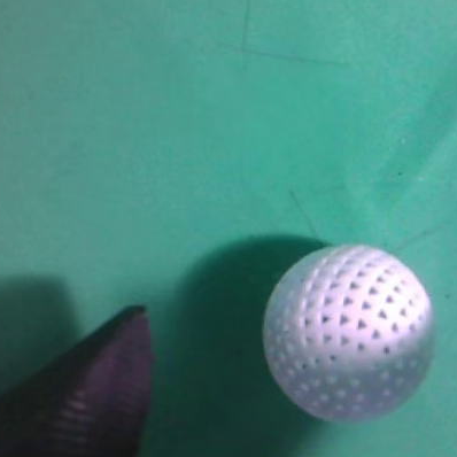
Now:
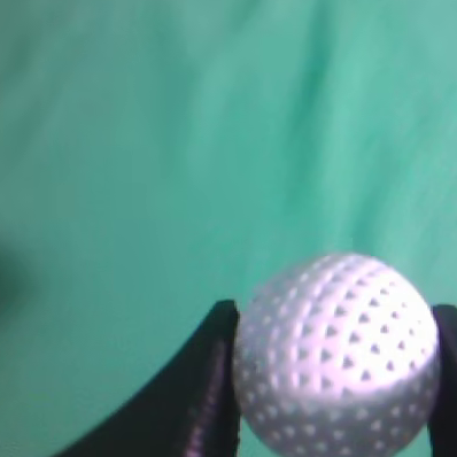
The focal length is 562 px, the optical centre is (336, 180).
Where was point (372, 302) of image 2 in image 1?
moved
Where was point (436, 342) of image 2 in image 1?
on the gripper
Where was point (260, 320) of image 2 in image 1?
moved
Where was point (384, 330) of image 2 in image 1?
moved
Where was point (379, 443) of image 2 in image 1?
moved
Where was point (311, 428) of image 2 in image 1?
moved
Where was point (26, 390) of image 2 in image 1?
out of view
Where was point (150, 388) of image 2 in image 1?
on the gripper
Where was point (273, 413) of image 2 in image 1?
moved
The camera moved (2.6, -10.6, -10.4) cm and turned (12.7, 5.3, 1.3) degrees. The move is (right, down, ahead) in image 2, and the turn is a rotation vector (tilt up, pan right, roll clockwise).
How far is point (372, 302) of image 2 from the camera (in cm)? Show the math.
In image 1: it moved, so can't triangulate
Depth by eye: about 9.8 cm
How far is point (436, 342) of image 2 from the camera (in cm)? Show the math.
In image 1: it moves with the camera, so can't triangulate
Depth by eye: about 10.0 cm
